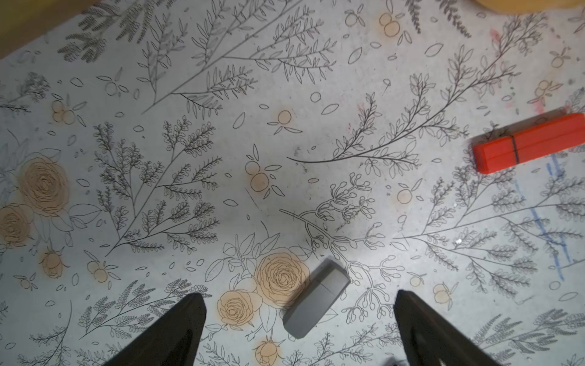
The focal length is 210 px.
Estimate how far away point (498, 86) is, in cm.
12.0
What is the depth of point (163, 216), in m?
0.143
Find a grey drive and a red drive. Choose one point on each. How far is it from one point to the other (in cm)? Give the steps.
Grey drive: pixel (316, 298), depth ≈ 13.5 cm
Red drive: pixel (532, 142), depth ≈ 11.5 cm
Offset across the image ≈ 15.0 cm
Depth offset = 13.5 - 11.5 = 2.0 cm
Total distance = √(offset across the image² + depth offset²) = √(15.0² + 2.0²) = 15.1 cm
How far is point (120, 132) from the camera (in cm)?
13.7
